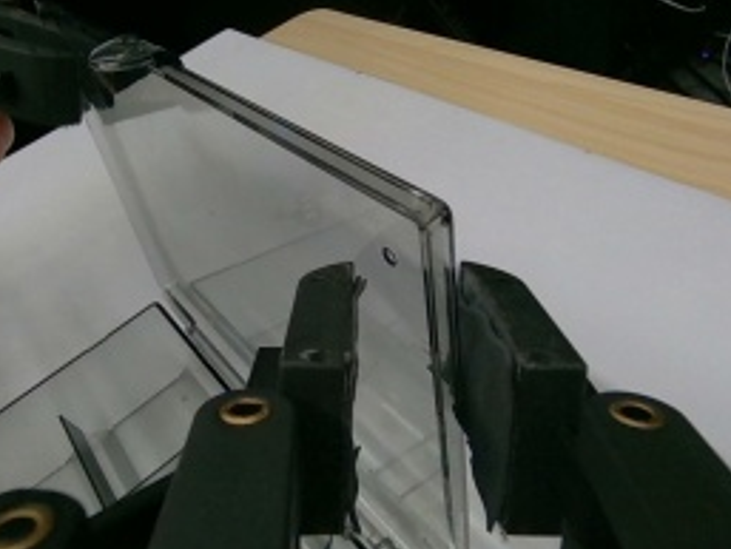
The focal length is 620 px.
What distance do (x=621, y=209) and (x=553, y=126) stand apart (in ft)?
0.376

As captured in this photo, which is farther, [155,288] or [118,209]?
[118,209]

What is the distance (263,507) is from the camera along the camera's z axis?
54 millimetres

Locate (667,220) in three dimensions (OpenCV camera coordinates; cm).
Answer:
(14.1, -2.5, 29.3)

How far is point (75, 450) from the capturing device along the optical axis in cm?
27.1

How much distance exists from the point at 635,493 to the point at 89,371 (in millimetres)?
248

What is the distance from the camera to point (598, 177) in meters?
0.326

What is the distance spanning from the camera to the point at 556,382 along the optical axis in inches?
2.93

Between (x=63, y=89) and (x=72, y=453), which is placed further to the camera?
(x=72, y=453)

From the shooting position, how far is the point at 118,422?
284 millimetres

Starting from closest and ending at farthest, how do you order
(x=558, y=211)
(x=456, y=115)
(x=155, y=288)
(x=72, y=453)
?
(x=72, y=453), (x=558, y=211), (x=155, y=288), (x=456, y=115)

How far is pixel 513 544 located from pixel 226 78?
1.444 feet

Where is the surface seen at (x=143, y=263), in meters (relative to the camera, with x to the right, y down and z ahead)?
(-0.134, -0.007, 0.368)

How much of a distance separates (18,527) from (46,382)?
0.720 ft

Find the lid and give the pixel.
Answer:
(268, 194)

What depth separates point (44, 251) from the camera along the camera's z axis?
0.406 meters

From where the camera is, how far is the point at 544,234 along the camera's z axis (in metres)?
0.305

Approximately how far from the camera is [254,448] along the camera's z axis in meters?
0.062
